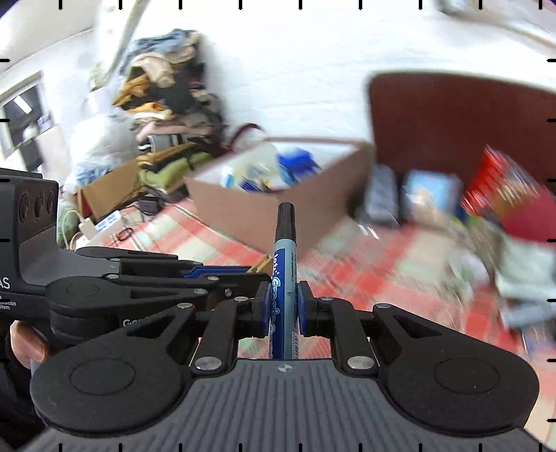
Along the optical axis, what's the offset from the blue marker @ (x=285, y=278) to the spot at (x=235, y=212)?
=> Approximately 30.7 cm
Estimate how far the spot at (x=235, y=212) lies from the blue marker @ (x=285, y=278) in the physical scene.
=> Approximately 32.1 cm
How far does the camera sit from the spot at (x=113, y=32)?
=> Approximately 96.8 cm
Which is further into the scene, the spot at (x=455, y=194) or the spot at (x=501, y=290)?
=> The spot at (x=455, y=194)
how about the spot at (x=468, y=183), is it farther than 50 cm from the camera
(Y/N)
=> N
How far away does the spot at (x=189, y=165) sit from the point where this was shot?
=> Approximately 62.8 cm
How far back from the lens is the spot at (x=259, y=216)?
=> Approximately 38.6 cm
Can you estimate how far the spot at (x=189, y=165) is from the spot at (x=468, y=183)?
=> Approximately 62.1 cm
